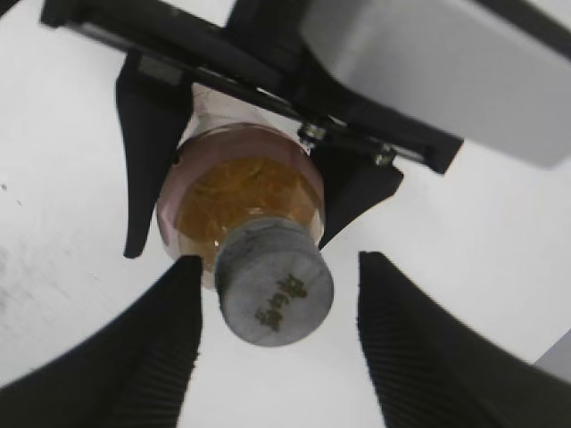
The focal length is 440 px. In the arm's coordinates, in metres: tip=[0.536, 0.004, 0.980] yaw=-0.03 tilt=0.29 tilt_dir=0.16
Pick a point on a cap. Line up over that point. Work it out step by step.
Cap: at (274, 282)
Going straight down, the gripper lands at: (283, 289)
Error right in the image ≈ -0.006 m
Error up in the image ≈ 0.011 m
Image right, in the arm's axes = (cos(yaw), sin(yaw)) = (cos(-0.03), sin(-0.03)) = (1.000, -0.030)
Image up, in the arm's axes = (-sin(yaw), cos(yaw)) = (0.030, 1.000)
Move = error right × image right + error up × image up = -0.006 × (1.000, -0.030) + 0.011 × (0.030, 1.000) = (-0.006, 0.011) m
Goal = tip + move = (0.536, 0.004) + (-0.006, 0.011) = (0.530, 0.015) m
Length of the move = √((-0.006)² + 0.011²) = 0.013 m
Lined up to begin with (within 0.02 m)? 0.013 < 0.02, so yes
